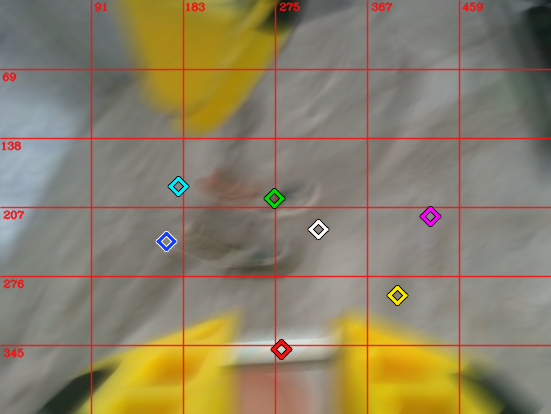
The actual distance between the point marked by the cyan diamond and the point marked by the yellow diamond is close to 308 mm.
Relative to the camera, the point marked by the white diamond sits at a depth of 325 mm.
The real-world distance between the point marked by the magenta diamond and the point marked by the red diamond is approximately 244 mm.
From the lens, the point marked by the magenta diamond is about 285 mm away.
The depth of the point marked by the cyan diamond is 449 mm.
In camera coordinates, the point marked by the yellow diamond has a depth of 264 mm.
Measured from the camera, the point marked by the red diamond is 79 mm away.
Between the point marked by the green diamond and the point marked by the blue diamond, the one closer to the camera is the point marked by the green diamond.
